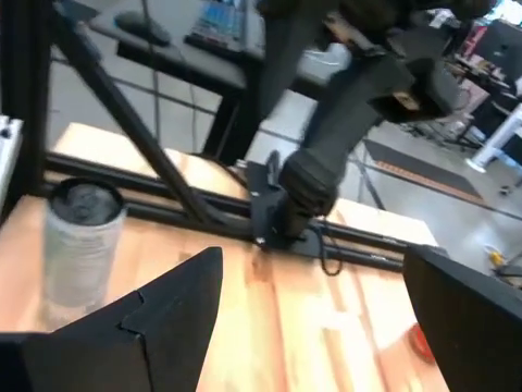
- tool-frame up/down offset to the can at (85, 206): 5 centimeters down.
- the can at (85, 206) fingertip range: 23 centimeters.
